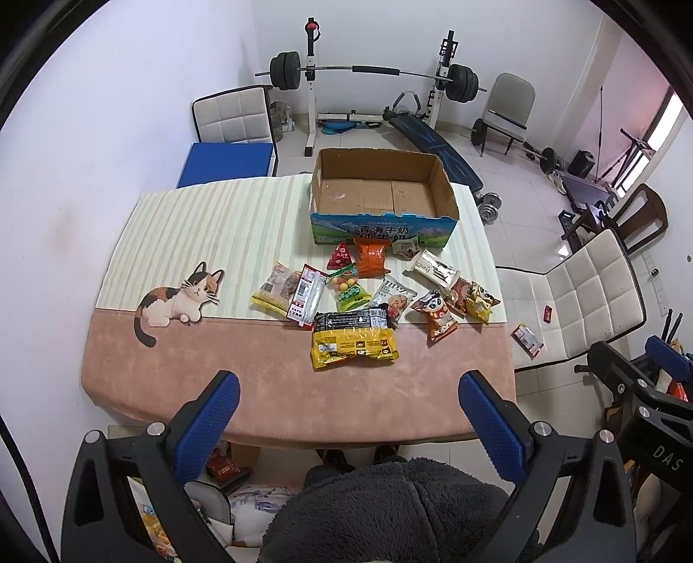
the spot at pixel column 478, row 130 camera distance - 1877 millimetres.
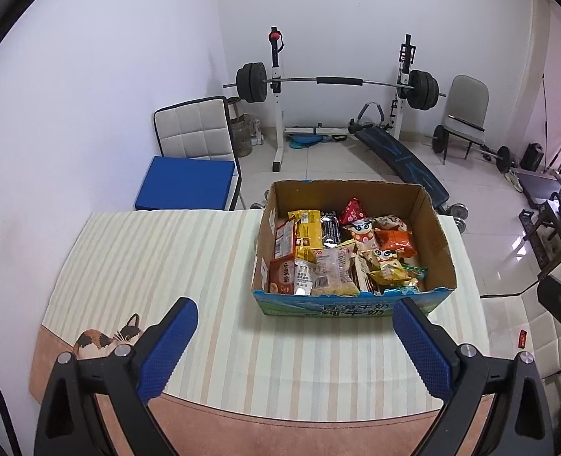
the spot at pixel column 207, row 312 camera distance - 439 millimetres.
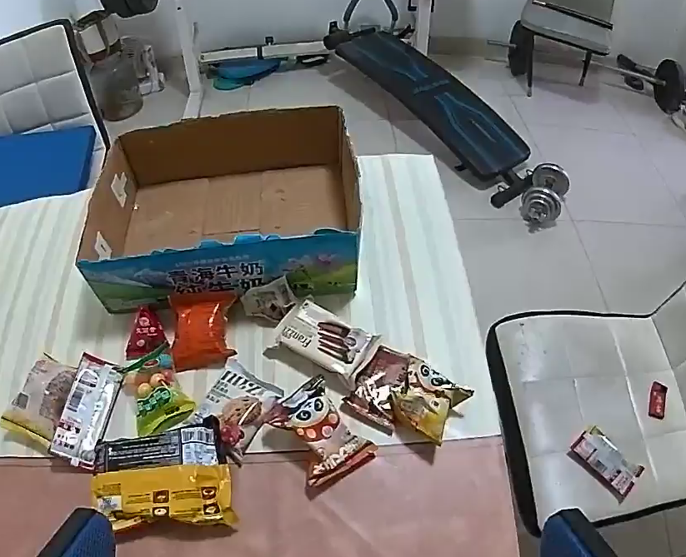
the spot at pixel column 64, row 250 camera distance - 690 millimetres.
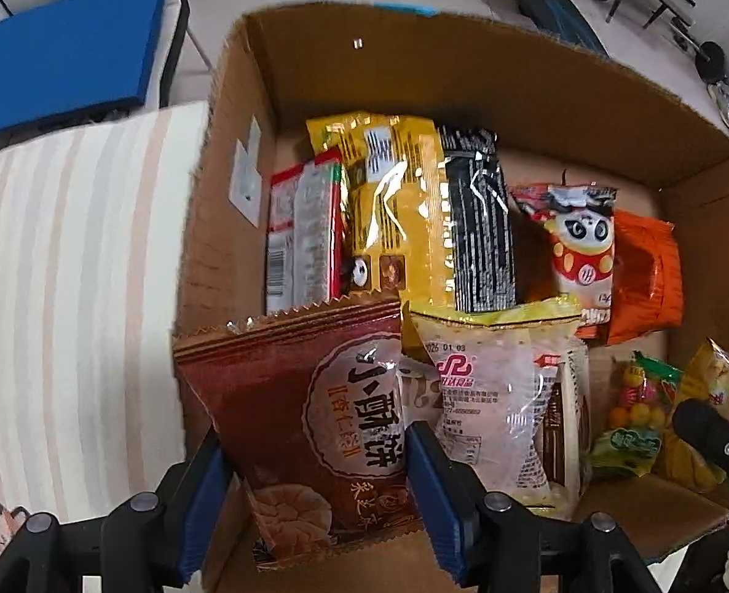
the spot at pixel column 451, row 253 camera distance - 187 millimetres.
